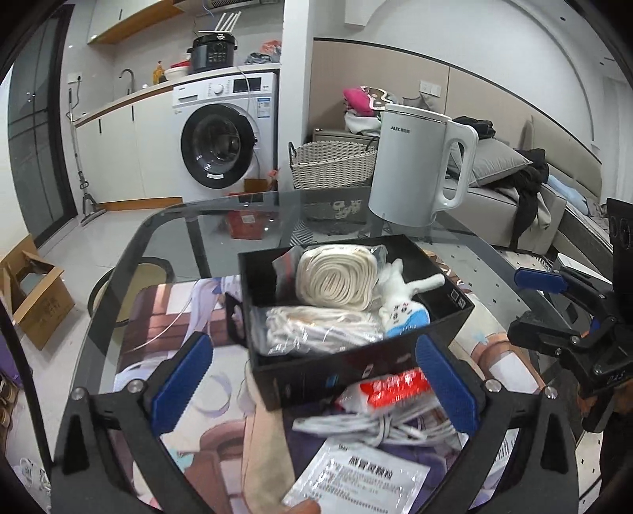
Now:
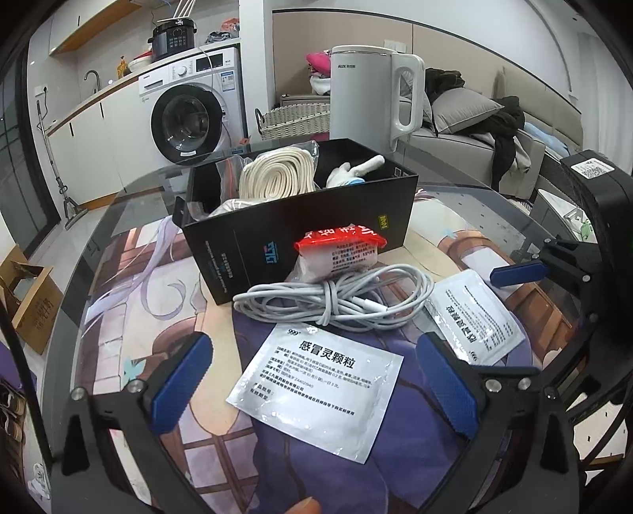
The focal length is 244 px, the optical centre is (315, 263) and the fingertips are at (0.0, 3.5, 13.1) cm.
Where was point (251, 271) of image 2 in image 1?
[309, 392]
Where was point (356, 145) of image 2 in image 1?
[413, 246]
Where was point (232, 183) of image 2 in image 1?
[289, 276]
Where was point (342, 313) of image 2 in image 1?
[390, 438]
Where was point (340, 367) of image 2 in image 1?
[380, 479]
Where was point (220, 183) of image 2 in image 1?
[277, 279]
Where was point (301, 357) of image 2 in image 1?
[350, 470]
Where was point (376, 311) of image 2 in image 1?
[418, 438]
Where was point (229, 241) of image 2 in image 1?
[296, 377]
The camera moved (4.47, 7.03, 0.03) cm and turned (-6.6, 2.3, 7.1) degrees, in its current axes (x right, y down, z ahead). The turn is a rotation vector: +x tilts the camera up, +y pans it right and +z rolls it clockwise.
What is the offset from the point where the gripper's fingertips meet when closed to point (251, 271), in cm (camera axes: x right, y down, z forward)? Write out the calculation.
Match in image 1: (309, 392)
Lens distortion: too large to triangulate
Depth ~ 16.6 cm
Right of the camera = (x - centre x) * depth / focal length = (251 - 315) * 16.6 / 244 = -4.4 cm
Down from the camera = (y - centre y) * depth / focal length = (271 - 263) * 16.6 / 244 = 0.5 cm
Offset = (right, down, depth) - fingertips = (-4.4, 0.5, 16.6) - (0.0, 3.5, 13.1) = (-4.4, -3.0, 3.5) cm
Between the fingers? no
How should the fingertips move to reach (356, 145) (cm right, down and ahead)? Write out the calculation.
Match in image 1: (413, 246)
Lens distortion: too large to triangulate
Depth ~ 24.0 cm
Right of the camera ~ 4.5 cm
Down from the camera ~ -12.8 cm
Offset = (right, down, depth) - fingertips = (4.5, -12.8, 24.0) - (0.0, 3.5, 13.1) = (4.5, -16.3, 10.9) cm
Between the fingers? no
